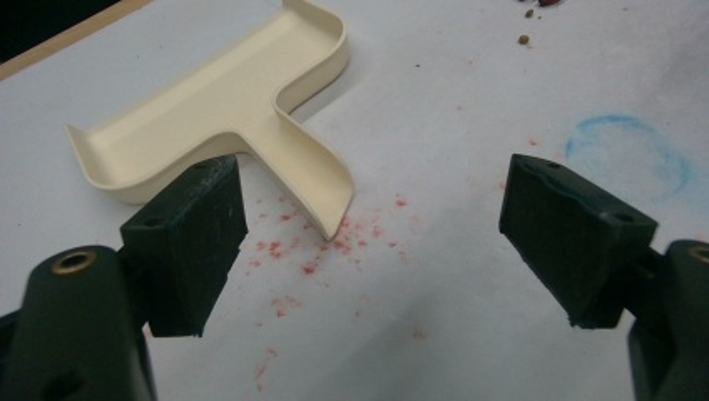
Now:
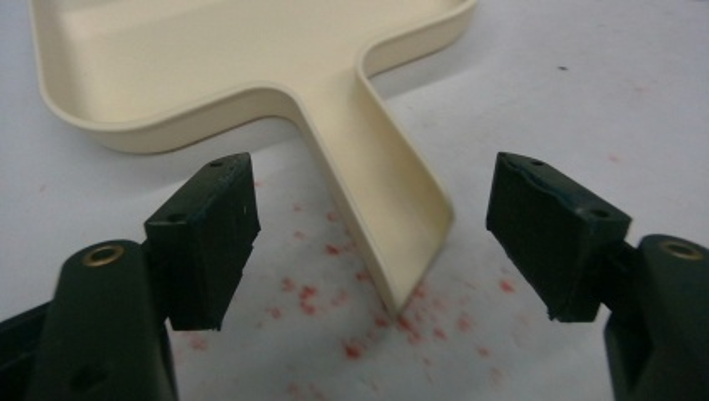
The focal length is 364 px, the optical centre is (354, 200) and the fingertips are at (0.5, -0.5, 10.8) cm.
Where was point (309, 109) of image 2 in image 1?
[253, 140]
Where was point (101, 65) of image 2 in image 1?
[116, 157]
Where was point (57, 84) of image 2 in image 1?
[93, 171]
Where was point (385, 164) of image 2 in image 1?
[310, 159]
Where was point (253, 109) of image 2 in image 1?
[216, 151]
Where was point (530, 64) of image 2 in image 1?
[396, 69]
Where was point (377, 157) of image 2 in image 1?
[304, 157]
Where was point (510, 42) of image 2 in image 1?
[380, 60]
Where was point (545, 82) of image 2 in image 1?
[408, 77]
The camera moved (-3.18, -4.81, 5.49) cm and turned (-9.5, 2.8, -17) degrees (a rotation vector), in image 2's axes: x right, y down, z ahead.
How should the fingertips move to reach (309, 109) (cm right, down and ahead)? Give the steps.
In image 1: (253, 140)
Lens distortion: small
Without the rotation = (253, 140) rotated by (9.5, -2.8, 17) degrees = (261, 43)
Shift in y = 43 - 109 = -66 px
Pixels from centre = 43 - 200 = -157 px
Depth = (focal length * move down - pixels from centre * move ahead) / shift = (364 * (-4.81) - (-157) * 5.49) / (-66) = (-1750.84 - (-861.93)) / (-66) = -888.91 / (-66) = 13.5 cm
Right of the camera = (x - centre x) * depth / focal length = (309 - 354) * 13.5 / 364 = -1.7 cm
Down from the camera = (y - centre y) * depth / focal length = (109 - 200) * 13.5 / 364 = -3.4 cm
From the fingertips = (right, down, depth) - fingertips = (-1.7, -3.4, 13.5) - (0.5, -0.5, 10.8) = (-2.2, -2.9, 2.7) cm
If I closed now, would that point be between the fingertips? no
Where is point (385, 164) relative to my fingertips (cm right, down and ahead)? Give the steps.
In image 1: (310, 159)
Lens distortion: small
Without the rotation = (310, 159) rotated by (9.5, -2.8, 17) degrees = (314, 82)
Shift in y = 82 - 164 = -82 px
Pixels from centre = 82 - 200 = -118 px
Depth = (focal length * move down - pixels from centre * move ahead) / shift = (364 * (-4.81) - (-118) * 5.49) / (-82) = (-1750.84 - (-647.82)) / (-82) = -1103.02 / (-82) = 13.5 cm
Right of the camera = (x - centre x) * depth / focal length = (385 - 354) * 13.5 / 364 = 1.1 cm
Down from the camera = (y - centre y) * depth / focal length = (164 - 200) * 13.5 / 364 = -1.3 cm
From the fingertips = (right, down, depth) - fingertips = (1.1, -1.3, 13.5) - (0.5, -0.5, 10.8) = (0.6, -0.8, 2.7) cm
If I closed now, would that point be between the fingertips? no
